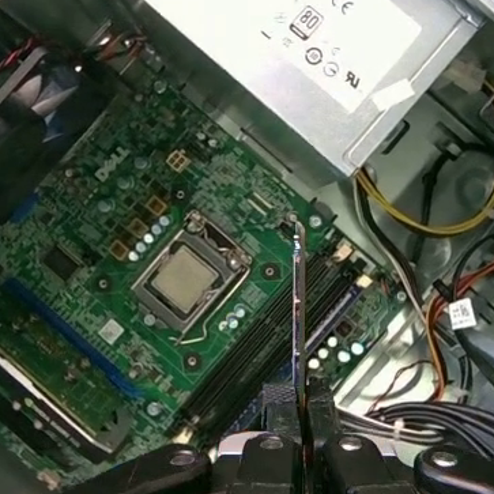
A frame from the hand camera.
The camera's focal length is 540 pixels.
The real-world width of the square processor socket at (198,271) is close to 0.067 metres.
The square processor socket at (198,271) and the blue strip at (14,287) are 0.113 metres apart.
